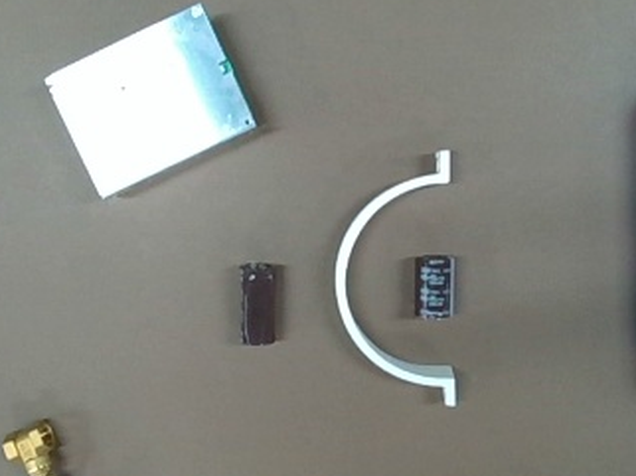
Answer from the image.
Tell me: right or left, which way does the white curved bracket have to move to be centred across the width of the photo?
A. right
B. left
B
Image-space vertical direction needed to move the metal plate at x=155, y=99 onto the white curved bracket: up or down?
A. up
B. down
B
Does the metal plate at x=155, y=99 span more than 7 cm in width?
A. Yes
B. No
A
